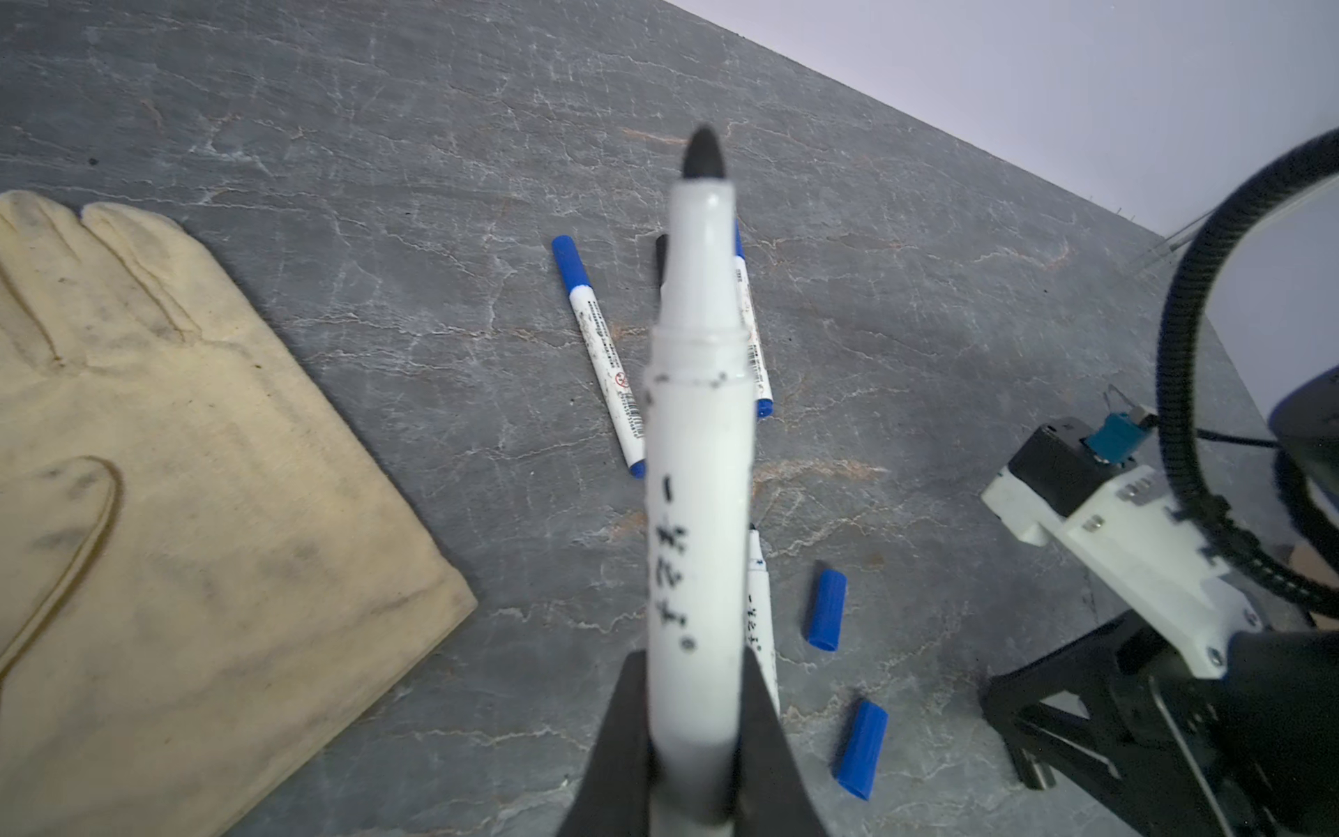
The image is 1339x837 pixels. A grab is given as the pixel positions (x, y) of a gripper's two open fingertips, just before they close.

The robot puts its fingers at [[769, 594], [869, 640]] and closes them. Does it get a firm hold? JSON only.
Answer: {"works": true}

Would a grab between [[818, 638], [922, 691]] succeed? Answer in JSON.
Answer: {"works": false, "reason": "finger_hits_object"}

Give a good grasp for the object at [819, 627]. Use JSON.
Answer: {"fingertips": [[792, 594], [852, 628]]}

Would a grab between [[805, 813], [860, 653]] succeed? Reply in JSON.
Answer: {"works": false, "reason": "slips"}

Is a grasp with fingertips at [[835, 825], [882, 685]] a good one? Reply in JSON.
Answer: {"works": true}

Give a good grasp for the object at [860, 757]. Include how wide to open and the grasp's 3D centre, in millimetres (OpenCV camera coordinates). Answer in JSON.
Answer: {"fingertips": [[826, 721], [887, 771]], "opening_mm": 35, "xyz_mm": [81, 142, 214]}

